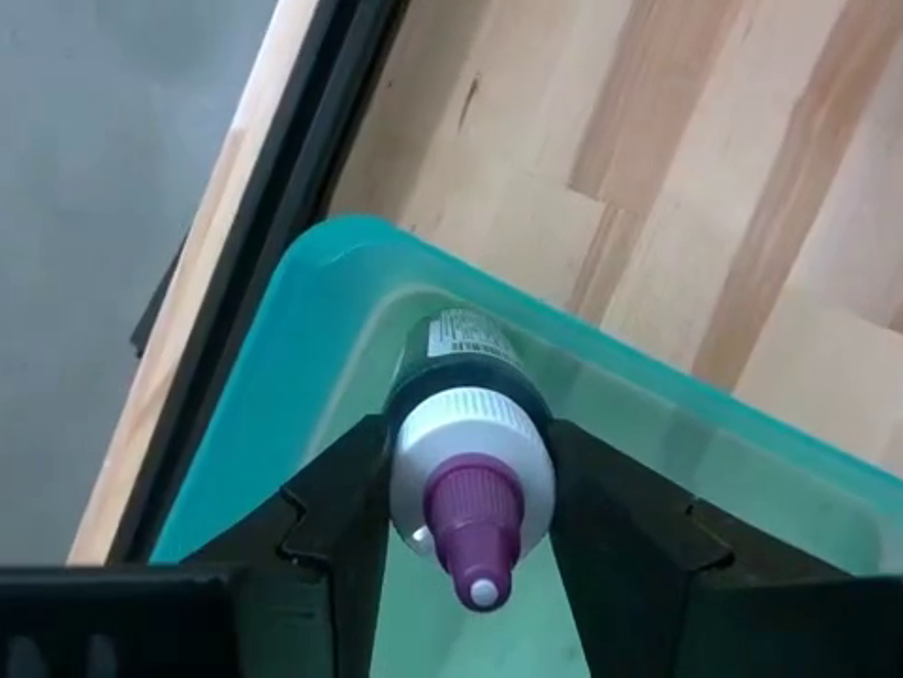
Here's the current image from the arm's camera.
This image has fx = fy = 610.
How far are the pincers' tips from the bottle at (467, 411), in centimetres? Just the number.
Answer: 1.9
